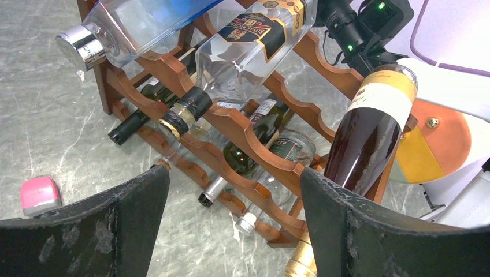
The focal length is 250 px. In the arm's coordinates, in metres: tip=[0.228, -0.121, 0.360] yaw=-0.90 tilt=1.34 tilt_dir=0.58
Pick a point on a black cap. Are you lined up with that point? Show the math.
Black cap: at (204, 201)
Where the gripper would land if it went straight down: (166, 226)
Gap right in the picture ≈ 0.057 m
Gap up in the picture ≈ 0.041 m
Picture right, in the arm's axes = (cos(yaw), sin(yaw)) = (cos(-0.90), sin(-0.90)) = (0.622, -0.783)
Picture up, in the arm's axes = (-sin(yaw), cos(yaw)) = (0.783, 0.622)
Move = gap right × picture right + gap up × picture up = 0.057 × (0.622, -0.783) + 0.041 × (0.783, 0.622) = (0.068, -0.019) m
Target = tip + move = (0.228, -0.121) + (0.068, -0.019) = (0.296, -0.140) m
Length of the move = √(0.068² + (-0.019)²) = 0.071 m
Lined up (within 0.02 m)? 0.071 ≥ 0.02, so no
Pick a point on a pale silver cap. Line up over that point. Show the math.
Pale silver cap: at (80, 46)
Where the gripper would land if it went straight down: (166, 226)
Gap right in the picture ≈ -0.118 m
Gap up in the picture ≈ 0.110 m
Picture right, in the arm's axes = (cos(yaw), sin(yaw)) = (cos(-0.90), sin(-0.90)) = (0.622, -0.783)
Picture up, in the arm's axes = (-sin(yaw), cos(yaw)) = (0.783, 0.622)
Move = gap right × picture right + gap up × picture up = -0.118 × (0.622, -0.783) + 0.110 × (0.783, 0.622) = (0.013, 0.161) m
Target = tip + move = (0.228, -0.121) + (0.013, 0.161) = (0.241, 0.040) m
Length of the move = √(0.013² + 0.161²) = 0.162 m
Already lined up (within 0.02 m)? 0.162 ≥ 0.02, so no
